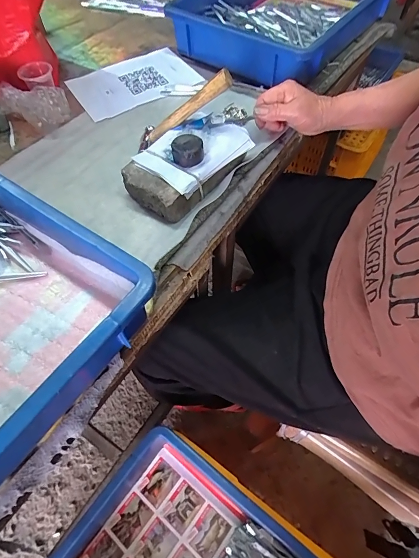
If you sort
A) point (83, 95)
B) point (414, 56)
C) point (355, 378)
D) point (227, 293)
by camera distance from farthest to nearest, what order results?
point (414, 56), point (83, 95), point (227, 293), point (355, 378)

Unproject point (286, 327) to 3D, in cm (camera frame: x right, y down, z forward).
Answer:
(8.9, 5.6, 38.6)

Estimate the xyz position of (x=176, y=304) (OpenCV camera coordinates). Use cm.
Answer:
(-3.9, 3.0, 39.8)

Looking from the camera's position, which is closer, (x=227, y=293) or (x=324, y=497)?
(x=227, y=293)

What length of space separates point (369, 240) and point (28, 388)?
0.330 m

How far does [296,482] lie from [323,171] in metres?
0.787

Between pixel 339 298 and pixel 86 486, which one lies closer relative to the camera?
pixel 339 298

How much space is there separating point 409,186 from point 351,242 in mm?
100

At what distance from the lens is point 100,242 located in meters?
0.301

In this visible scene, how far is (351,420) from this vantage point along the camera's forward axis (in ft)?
1.154

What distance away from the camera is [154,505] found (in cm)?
48.5

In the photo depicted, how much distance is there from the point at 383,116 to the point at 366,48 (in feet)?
0.882

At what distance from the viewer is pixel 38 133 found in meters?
0.493

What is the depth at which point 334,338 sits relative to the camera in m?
0.346

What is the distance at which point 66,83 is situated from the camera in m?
0.544

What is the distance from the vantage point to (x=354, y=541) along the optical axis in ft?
2.178

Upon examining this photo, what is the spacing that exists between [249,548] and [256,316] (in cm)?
29.3

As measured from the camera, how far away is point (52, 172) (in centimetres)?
45.5

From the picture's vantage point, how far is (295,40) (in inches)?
21.08

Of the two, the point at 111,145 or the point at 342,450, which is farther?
the point at 111,145

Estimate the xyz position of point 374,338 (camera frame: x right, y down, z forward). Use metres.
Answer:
(0.140, 0.050, 0.280)

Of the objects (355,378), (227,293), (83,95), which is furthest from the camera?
(83,95)

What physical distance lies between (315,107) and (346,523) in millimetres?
780
